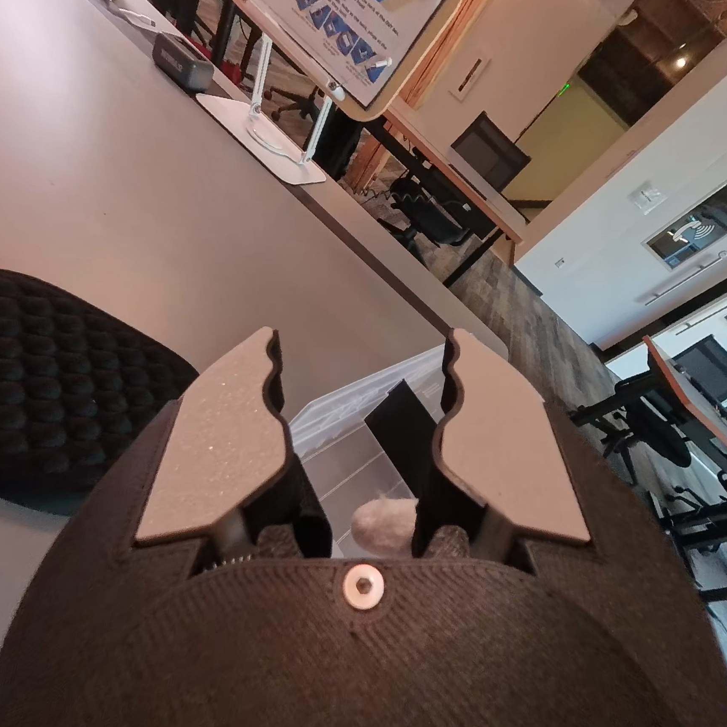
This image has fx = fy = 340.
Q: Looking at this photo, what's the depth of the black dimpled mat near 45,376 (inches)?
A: It's 8.3 inches away.
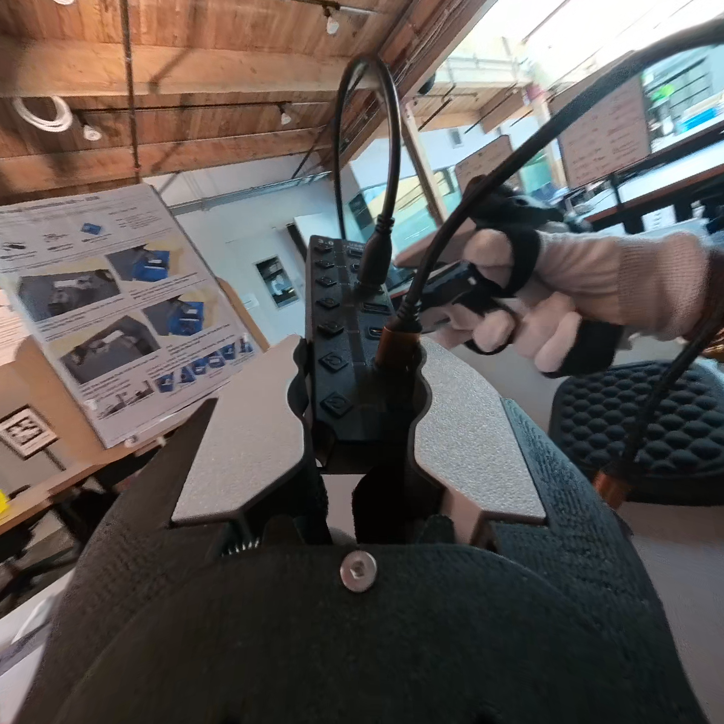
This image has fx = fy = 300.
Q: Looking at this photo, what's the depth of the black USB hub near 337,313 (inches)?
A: It's 5.9 inches away.
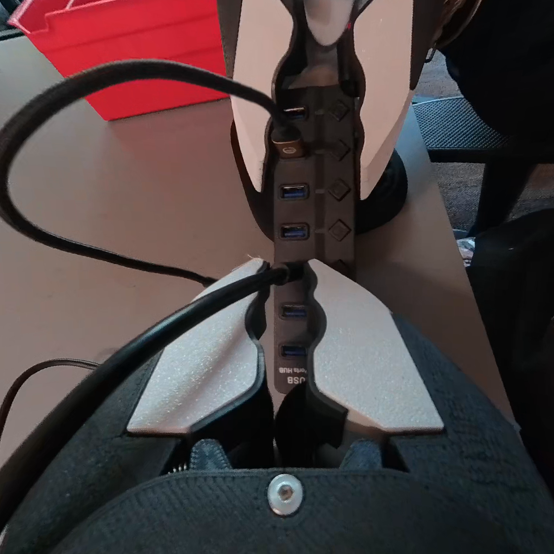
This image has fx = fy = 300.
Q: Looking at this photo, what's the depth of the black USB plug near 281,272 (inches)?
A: It's 4.6 inches away.
